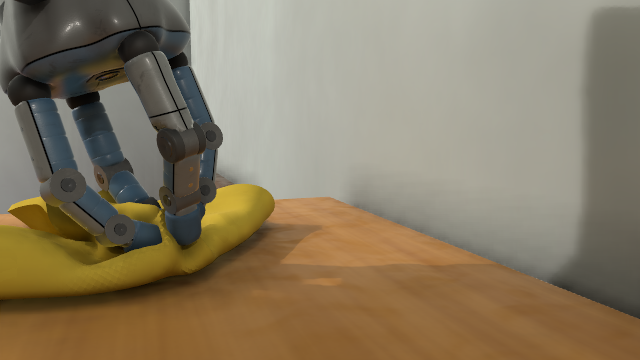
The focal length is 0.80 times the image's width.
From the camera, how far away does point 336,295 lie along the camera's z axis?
8.87 inches

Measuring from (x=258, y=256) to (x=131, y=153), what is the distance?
5.620 feet

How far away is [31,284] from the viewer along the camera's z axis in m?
0.207

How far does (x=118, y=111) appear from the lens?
72.42 inches

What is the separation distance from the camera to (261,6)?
2.765 ft

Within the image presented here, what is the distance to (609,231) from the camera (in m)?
0.234

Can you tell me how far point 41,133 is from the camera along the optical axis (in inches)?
8.30

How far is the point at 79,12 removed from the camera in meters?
0.203

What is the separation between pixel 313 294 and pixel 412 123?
0.208 metres

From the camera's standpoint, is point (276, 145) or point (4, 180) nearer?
point (276, 145)

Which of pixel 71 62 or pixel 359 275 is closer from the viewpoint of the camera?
pixel 71 62

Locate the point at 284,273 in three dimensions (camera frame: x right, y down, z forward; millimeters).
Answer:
(-18, 47, 258)

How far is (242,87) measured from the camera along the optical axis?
1.018m

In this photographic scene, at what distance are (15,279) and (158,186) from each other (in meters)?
1.774

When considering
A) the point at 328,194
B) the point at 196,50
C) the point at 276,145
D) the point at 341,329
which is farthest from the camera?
the point at 196,50

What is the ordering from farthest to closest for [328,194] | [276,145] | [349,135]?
[276,145]
[328,194]
[349,135]

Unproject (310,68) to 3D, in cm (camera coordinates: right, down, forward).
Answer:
(-1.1, -13.4, 62.1)

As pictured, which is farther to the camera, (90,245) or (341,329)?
(90,245)

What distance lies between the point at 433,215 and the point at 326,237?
8.7cm

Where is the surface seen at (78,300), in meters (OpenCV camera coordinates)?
(-0.103, 0.051, 0.219)

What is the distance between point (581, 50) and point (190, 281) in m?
0.216

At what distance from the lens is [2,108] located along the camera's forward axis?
1.719 m

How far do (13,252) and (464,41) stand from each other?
0.275m
